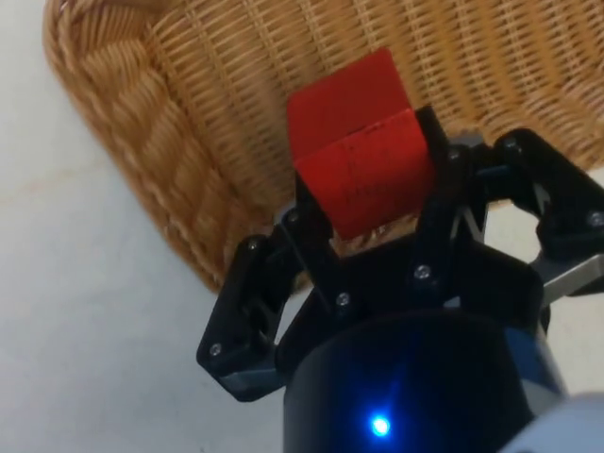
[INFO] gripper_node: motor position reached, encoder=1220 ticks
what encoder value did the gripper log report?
The log reported an encoder value of 1220 ticks.
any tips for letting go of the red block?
Lower it well inside the basket rim before opening the jaws so it doesn't bounce out.
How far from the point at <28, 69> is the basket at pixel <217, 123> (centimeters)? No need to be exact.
11
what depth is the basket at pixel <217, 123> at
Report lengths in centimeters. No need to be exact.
33
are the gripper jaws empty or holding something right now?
They're closed on a red block.
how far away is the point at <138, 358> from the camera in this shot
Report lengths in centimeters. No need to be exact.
42
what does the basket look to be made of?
Woven wicker or rattan
